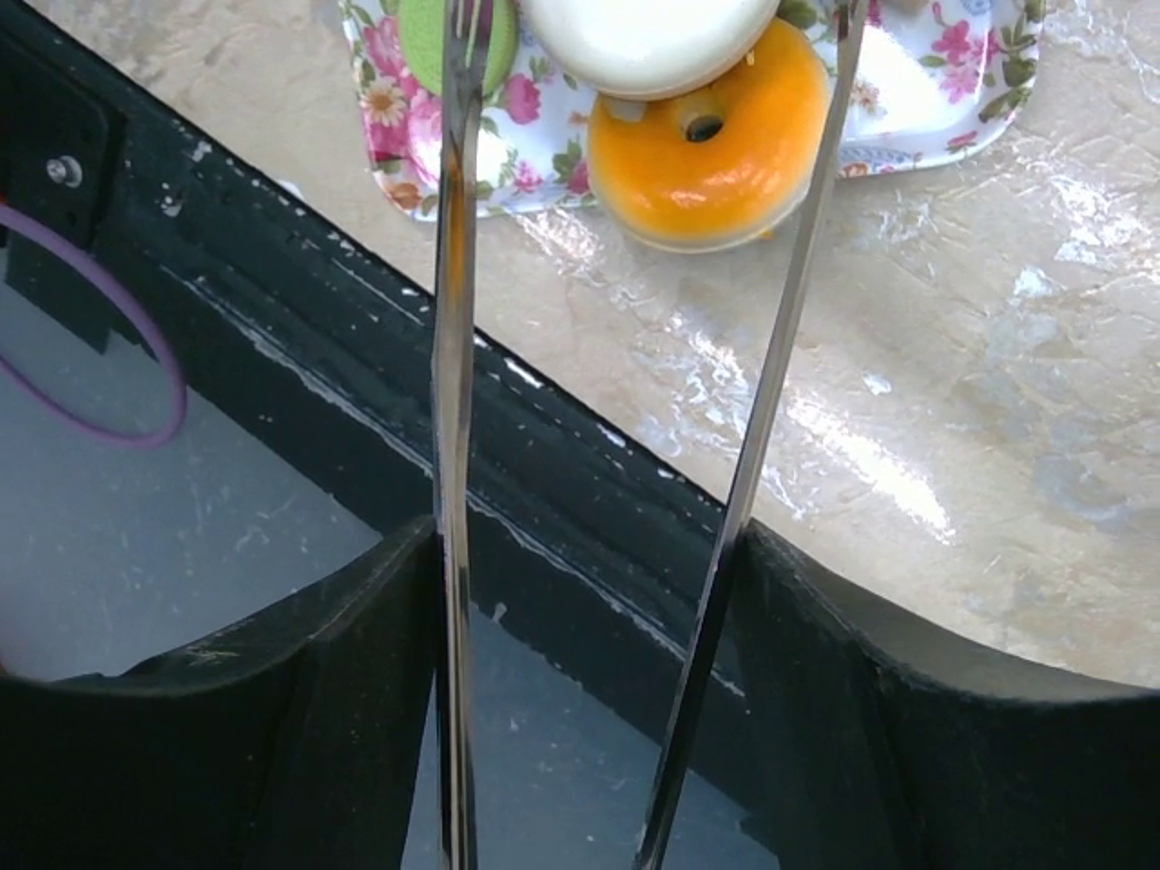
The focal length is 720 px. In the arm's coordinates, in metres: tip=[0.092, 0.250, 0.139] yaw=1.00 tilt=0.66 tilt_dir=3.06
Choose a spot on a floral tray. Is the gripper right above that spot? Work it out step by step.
Floral tray: pixel (945, 82)
Spot straight below the gripper: (710, 395)
Offset right in the picture ≈ 0.067 m
Offset up in the picture ≈ 0.101 m
Picture right, in the arm's axes = (cos(yaw), sin(yaw)) = (cos(1.00), sin(1.00)) = (0.540, 0.841)
Picture up, in the arm's axes = (-sin(yaw), cos(yaw)) = (-0.841, 0.540)
Move = offset right * picture right + offset up * picture up = 0.067 * (0.540, 0.841) + 0.101 * (-0.841, 0.540) = (-0.049, 0.111) m
New position = tip + move = (0.092, 0.250) + (-0.049, 0.111) = (0.043, 0.361) m
Distance to move = sqrt((-0.049)^2 + 0.111^2) = 0.121 m
Lined up (within 0.02 m)? 0.121 >= 0.02, so no
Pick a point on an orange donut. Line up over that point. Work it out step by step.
Orange donut: pixel (711, 164)
Spot straight below the gripper: (710, 395)
Offset right in the picture ≈ 0.007 m
Offset up in the picture ≈ 0.077 m
Picture right, in the arm's axes = (cos(yaw), sin(yaw)) = (cos(1.00), sin(1.00)) = (0.540, 0.841)
Picture up, in the arm's axes = (-sin(yaw), cos(yaw)) = (-0.841, 0.540)
Move = offset right * picture right + offset up * picture up = 0.007 * (0.540, 0.841) + 0.077 * (-0.841, 0.540) = (-0.061, 0.047) m
New position = tip + move = (0.092, 0.250) + (-0.061, 0.047) = (0.031, 0.297) m
Distance to move = sqrt((-0.061)^2 + 0.047^2) = 0.077 m
Already lined up (within 0.02 m)? 0.077 >= 0.02, so no
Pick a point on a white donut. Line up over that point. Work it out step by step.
White donut: pixel (638, 49)
Spot straight below the gripper: (710, 395)
Offset right in the picture ≈ -0.006 m
Offset up in the picture ≈ 0.102 m
Picture right, in the arm's axes = (cos(yaw), sin(yaw)) = (cos(1.00), sin(1.00)) = (0.540, 0.841)
Picture up, in the arm's axes = (-sin(yaw), cos(yaw)) = (-0.841, 0.540)
Move = offset right * picture right + offset up * picture up = -0.006 * (0.540, 0.841) + 0.102 * (-0.841, 0.540) = (-0.089, 0.050) m
New position = tip + move = (0.092, 0.250) + (-0.089, 0.050) = (0.003, 0.300) m
Distance to move = sqrt((-0.089)^2 + 0.050^2) = 0.102 m
Already lined up (within 0.02 m)? 0.102 >= 0.02, so no
